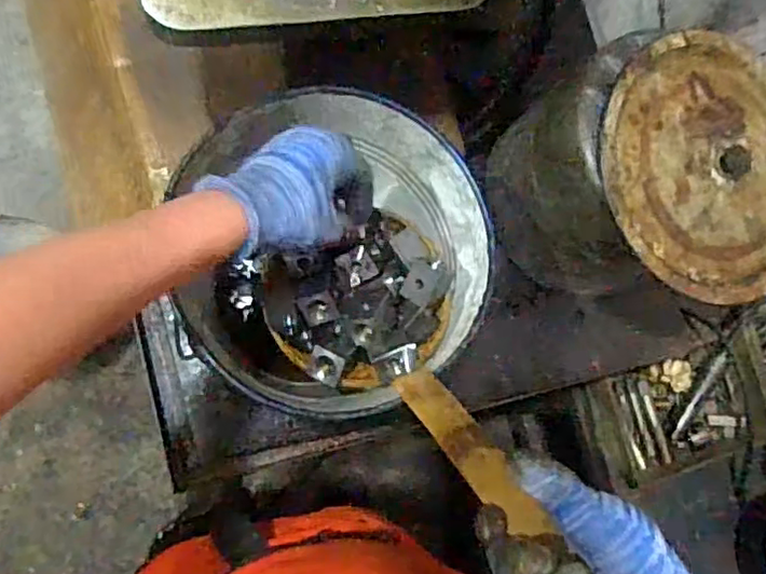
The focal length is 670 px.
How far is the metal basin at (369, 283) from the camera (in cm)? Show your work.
Endpoints: (329, 87), (329, 418)
True span ≈ 26.0 cm
Span in the image = 418 − 87 = 331 px
Depth = focal length × true span / span in the image = 670 × 26.0 / 331 = 52.6 cm
